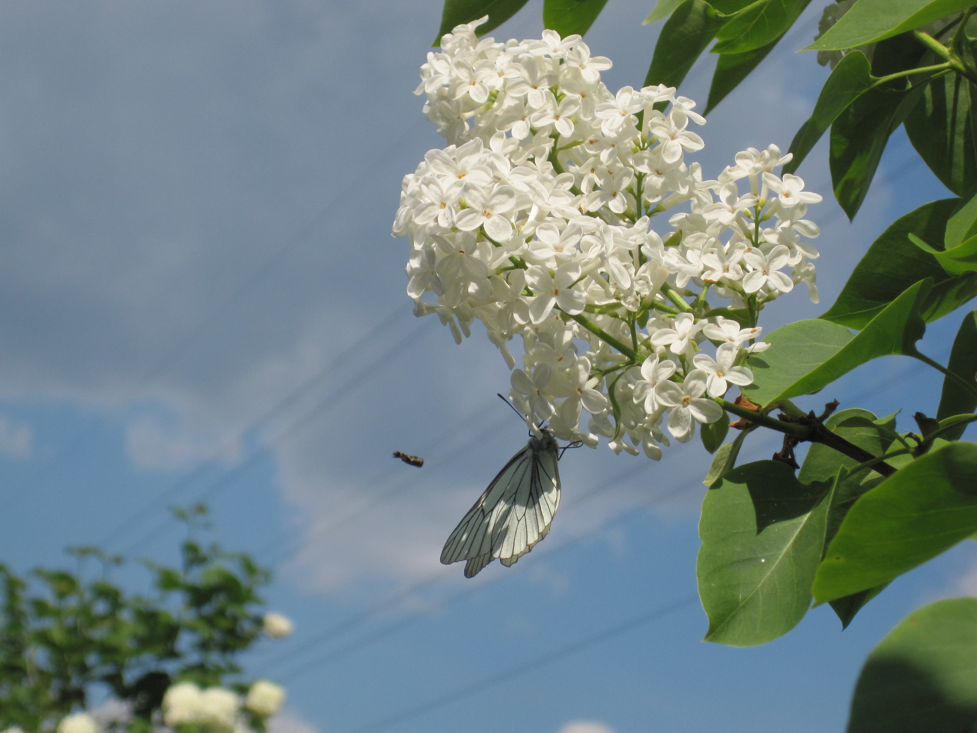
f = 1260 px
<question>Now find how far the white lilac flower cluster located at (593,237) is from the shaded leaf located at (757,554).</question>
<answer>71 millimeters</answer>
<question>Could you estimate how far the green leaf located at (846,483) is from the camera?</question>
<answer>263 millimeters</answer>
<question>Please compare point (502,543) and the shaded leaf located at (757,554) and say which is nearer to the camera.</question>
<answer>The shaded leaf located at (757,554)</answer>
